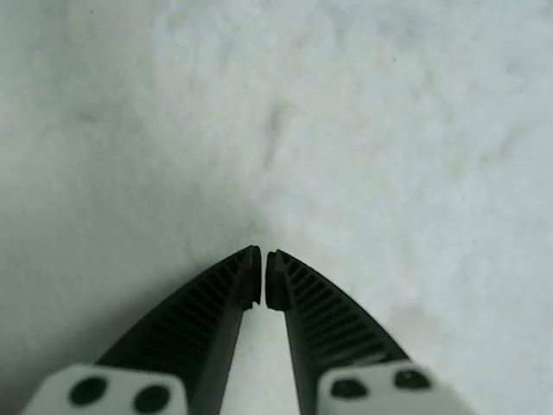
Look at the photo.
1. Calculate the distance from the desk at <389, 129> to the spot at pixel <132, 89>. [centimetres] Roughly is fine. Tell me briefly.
Roughly 9 cm.
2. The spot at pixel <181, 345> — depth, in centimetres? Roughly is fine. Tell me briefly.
Roughly 9 cm from the viewpoint.
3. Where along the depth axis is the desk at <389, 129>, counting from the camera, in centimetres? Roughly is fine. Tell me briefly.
The camera is 14 cm from the desk at <389, 129>.
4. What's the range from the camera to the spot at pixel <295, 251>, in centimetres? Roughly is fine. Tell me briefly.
Looks like 14 cm.
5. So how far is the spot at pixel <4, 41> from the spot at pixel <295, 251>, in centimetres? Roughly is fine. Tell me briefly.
I'd say 12 cm.
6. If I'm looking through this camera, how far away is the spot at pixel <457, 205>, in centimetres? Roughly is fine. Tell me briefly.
It's roughly 14 cm from the lens.
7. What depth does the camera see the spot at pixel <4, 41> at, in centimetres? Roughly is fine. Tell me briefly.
Maybe 13 cm.
